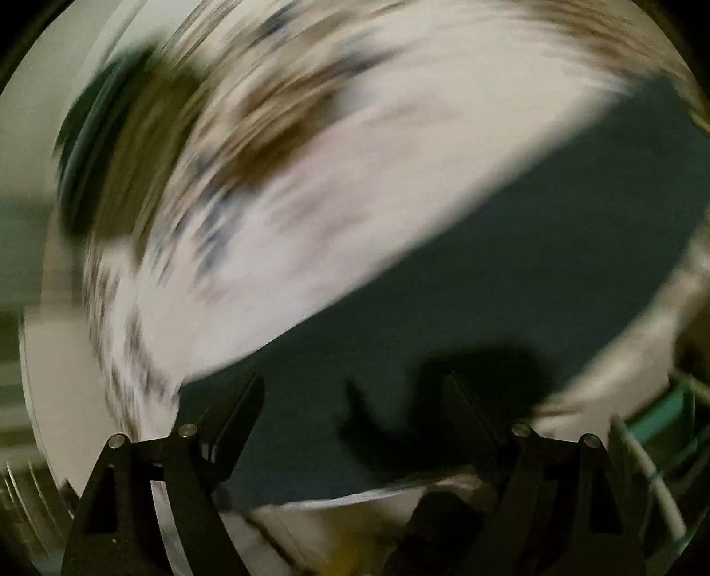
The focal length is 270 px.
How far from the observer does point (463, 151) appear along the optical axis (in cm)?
17.0

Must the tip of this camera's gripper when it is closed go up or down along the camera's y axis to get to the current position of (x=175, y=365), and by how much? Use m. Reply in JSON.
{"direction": "down", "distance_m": 0.067}

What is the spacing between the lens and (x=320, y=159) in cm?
21.7

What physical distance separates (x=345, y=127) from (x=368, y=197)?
0.230 feet

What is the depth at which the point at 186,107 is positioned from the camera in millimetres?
303

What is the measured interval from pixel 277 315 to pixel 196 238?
0.561 ft

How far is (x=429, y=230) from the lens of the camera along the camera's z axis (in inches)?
7.41

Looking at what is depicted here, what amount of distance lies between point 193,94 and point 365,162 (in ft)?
1.230

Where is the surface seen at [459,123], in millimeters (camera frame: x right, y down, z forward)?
(81, -138, 165)

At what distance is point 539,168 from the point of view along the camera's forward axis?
0.476ft

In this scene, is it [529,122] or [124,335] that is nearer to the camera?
[529,122]

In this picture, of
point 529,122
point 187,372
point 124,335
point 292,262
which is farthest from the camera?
point 124,335

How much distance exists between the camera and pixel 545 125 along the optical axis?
0.137 m

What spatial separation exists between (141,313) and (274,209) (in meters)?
0.413

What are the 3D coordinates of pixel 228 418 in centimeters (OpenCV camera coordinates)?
(-4.4, 4.0, 8.2)

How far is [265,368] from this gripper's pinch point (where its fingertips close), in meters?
0.165

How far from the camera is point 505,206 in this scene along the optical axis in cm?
16.0

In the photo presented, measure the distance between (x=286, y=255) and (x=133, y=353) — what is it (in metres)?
0.533

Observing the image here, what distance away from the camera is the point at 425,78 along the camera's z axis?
165 millimetres

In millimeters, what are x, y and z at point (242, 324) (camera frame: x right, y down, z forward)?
(-123, 24, 283)

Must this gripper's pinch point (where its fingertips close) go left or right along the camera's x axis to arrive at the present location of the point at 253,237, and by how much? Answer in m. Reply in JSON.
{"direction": "left", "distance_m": 0.104}

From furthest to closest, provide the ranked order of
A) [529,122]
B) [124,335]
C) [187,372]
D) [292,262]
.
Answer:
[124,335] → [187,372] → [292,262] → [529,122]

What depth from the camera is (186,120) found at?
0.319 m

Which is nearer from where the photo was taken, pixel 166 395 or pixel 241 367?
pixel 241 367

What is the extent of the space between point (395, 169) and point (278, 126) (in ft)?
0.464

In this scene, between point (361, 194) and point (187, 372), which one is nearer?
point (361, 194)

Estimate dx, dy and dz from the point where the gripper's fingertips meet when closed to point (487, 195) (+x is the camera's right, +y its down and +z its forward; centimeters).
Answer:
(9.4, -11.3, 3.6)
